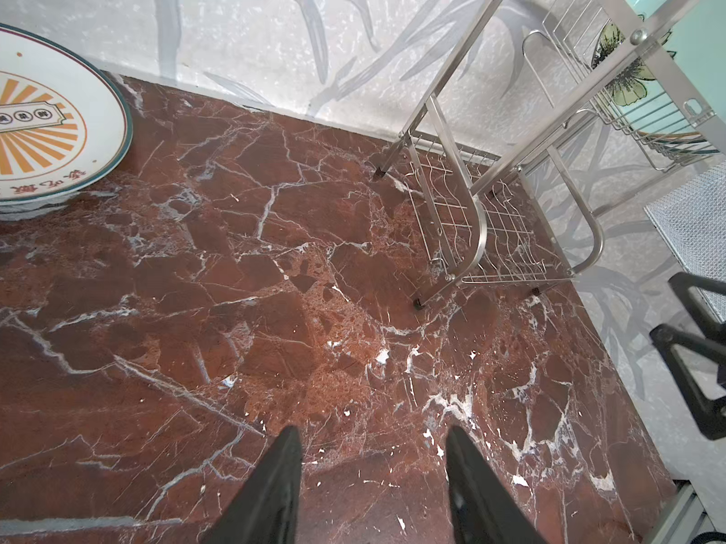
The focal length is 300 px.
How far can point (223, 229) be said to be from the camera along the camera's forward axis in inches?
14.09

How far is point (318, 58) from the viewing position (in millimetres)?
461

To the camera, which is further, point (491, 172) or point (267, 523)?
point (491, 172)

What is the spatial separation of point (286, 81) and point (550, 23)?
1.494ft

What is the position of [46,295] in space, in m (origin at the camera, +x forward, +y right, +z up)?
(0.264, -0.258, -0.018)

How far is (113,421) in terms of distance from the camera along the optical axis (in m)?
0.249

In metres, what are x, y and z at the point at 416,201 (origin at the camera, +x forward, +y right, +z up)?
(0.547, 0.098, 0.120)

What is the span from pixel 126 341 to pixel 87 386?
1.51 inches

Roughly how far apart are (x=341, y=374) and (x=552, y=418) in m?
0.368

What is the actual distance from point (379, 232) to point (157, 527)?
1.241ft

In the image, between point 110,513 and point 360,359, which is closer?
point 110,513

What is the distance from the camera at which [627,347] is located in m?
0.655

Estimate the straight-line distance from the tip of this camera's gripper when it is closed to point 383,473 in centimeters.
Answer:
27.2

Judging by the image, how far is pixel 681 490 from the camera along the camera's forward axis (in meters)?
0.551

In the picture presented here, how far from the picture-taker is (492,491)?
2.66 inches

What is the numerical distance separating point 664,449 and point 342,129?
0.864 m

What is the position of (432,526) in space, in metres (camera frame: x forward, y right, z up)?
(0.322, 0.075, -0.253)

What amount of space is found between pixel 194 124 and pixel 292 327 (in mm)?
276

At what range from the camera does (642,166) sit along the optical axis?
24.62 inches

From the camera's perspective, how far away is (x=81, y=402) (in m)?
0.246

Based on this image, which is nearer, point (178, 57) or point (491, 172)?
point (491, 172)

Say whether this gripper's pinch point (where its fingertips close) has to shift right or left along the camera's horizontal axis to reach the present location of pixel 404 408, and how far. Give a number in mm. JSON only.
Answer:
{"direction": "right", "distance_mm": 46}

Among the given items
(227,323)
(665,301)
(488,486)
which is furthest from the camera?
(665,301)

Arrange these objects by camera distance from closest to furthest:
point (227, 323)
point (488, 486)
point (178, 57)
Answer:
point (488, 486), point (227, 323), point (178, 57)

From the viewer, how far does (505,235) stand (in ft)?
2.096

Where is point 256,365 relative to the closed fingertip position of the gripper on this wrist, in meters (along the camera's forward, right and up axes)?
(0.217, -0.111, -0.037)

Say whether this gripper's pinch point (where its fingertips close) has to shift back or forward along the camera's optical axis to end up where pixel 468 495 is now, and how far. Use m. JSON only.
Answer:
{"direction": "back", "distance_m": 0.023}
